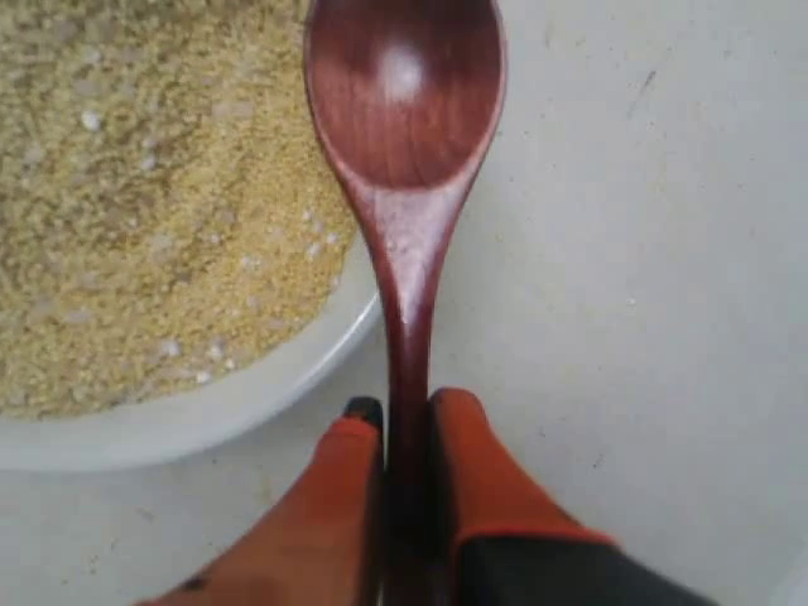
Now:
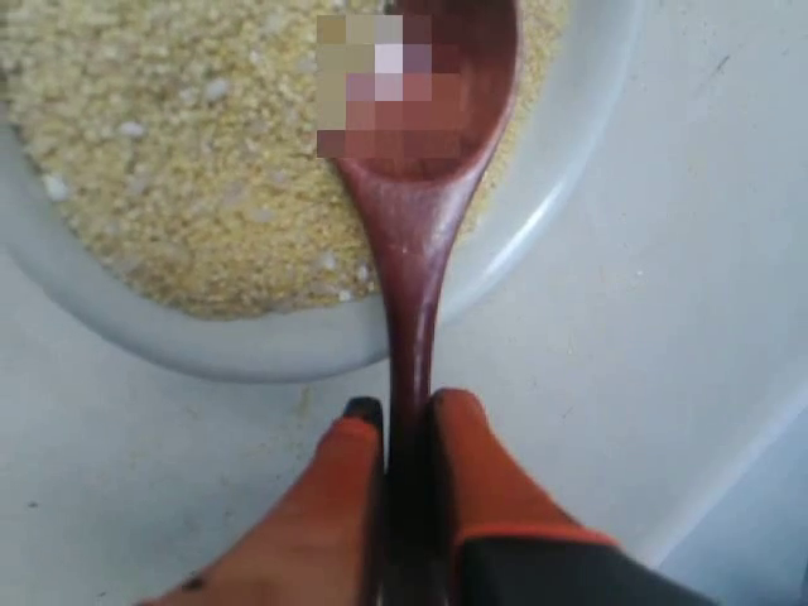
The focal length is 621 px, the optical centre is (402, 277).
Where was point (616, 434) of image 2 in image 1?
[675, 479]
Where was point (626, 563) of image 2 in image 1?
on the gripper
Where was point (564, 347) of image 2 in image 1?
[566, 392]
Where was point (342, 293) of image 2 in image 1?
[202, 376]
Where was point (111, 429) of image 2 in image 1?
[67, 539]
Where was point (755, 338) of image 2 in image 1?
out of view
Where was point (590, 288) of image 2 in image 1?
[574, 326]
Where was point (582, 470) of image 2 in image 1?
[644, 523]
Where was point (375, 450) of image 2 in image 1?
on the gripper
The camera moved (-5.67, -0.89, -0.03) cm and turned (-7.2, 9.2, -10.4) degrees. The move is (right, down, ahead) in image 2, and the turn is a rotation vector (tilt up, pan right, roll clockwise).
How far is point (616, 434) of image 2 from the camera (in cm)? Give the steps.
Same point in image 1: (675, 479)
Lens distortion: small
Without the rotation = (675, 479) rotated by (7.2, -9.2, 10.4) degrees = (526, 421)
Parallax in x = 526 - 616 = -90 px
Pixels from centre = 526 - 402 = 124 px
Depth = (focal length · move right - pixels from centre · move ahead) / parallax = (621 · (-5.67) - 124 · (-0.03)) / (-90) = (-3521.07 - (-3.72)) / (-90) = -3517.35 / (-90) = 39.1 cm
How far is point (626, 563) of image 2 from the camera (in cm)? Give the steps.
Same point in image 1: it moves with the camera, so can't triangulate
Estimated depth ≈ 7.0 cm
